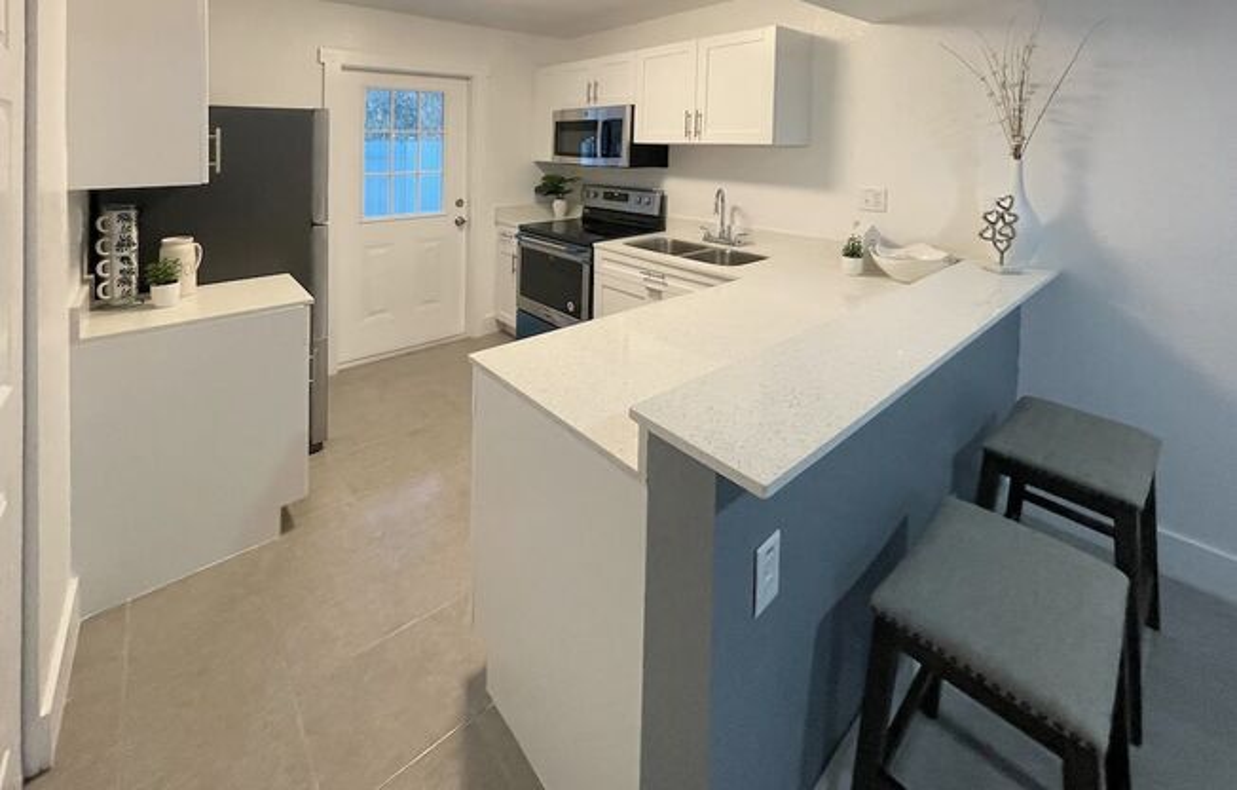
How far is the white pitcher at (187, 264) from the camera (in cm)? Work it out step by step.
Edge pixels: (180, 235), (181, 297)
Real span ≈ 22.3 cm
Span in pixels = sqrt((181 - 180)^2 + (297 - 235)^2) = 62 px
Focal length ≈ 690 px
Distance from the camera = focal length * real span / span in pixels = 690 * 22.3 / 62 = 248.2 cm
